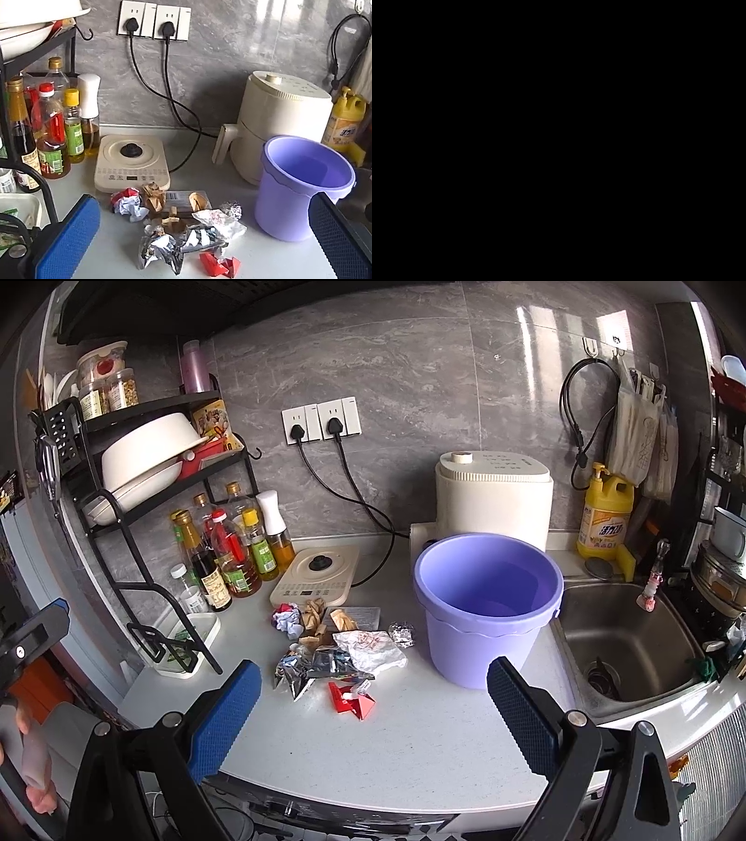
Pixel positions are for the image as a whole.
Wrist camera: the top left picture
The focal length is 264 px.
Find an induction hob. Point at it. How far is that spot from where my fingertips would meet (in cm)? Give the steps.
Where the fingertips would meet: at (201, 191), depth ~ 13.1 cm
Induction hob: at (132, 163), depth ~ 61.0 cm
Forward = object depth - fingertip depth = 61.0 - 13.1 = 47.9 cm
Right of the fingertips ~ -16.6 cm
Down from the fingertips ~ 6.0 cm
Total distance = sqrt(forward**2 + right**2 + down**2) = sqrt(47.9**2 + (-16.6)**2 + 6.0**2) = 51.0 cm
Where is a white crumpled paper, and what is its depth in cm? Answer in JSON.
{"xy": [218, 222], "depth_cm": 46.7}
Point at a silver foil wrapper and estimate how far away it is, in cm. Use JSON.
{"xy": [160, 248], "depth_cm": 38.8}
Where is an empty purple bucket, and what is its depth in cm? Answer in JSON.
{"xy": [301, 186], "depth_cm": 40.3}
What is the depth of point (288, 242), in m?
0.485
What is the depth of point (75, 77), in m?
0.600
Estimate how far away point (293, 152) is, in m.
0.568
